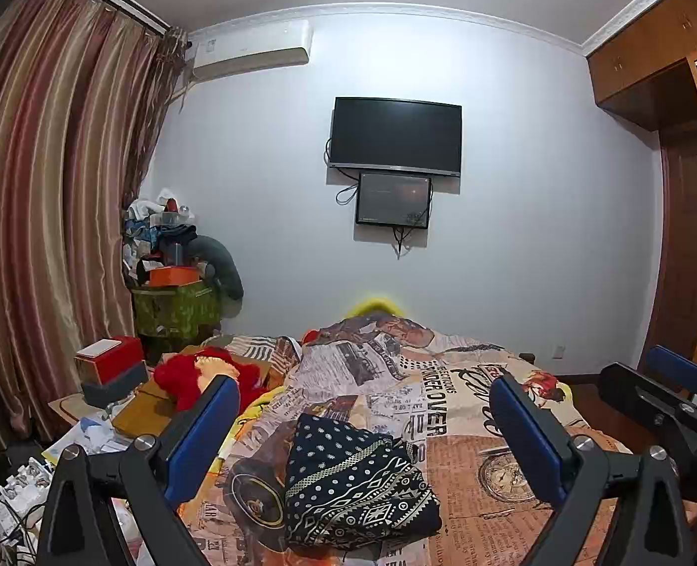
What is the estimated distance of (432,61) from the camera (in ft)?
4.992

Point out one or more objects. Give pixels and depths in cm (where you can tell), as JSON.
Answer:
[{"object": "television", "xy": [396, 138], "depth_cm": 158.1}, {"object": "red plush toy", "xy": [198, 373], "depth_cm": 67.6}, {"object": "red box", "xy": [110, 356], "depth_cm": 83.1}, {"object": "bed", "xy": [487, 558]}]

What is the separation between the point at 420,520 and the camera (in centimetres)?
28.4

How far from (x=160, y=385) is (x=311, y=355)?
45.2 centimetres

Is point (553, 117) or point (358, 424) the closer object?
point (358, 424)

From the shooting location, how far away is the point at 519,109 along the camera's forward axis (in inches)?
59.10

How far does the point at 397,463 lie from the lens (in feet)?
1.315

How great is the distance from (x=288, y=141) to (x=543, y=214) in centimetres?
165.9

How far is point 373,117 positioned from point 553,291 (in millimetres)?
1563

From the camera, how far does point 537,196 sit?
1.584 meters

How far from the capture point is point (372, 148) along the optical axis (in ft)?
5.278

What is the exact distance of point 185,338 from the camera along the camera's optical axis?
1.507 m

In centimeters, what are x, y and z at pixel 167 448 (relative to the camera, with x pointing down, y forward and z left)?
(4.8, 6.8, 5.4)

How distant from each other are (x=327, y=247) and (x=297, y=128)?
2.564 feet

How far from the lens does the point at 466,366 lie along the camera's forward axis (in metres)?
0.797

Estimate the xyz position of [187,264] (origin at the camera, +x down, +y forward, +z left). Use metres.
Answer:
(-0.112, 1.584, 0.923)

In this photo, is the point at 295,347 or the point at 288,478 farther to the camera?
the point at 295,347

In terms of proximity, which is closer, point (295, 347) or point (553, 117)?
point (295, 347)
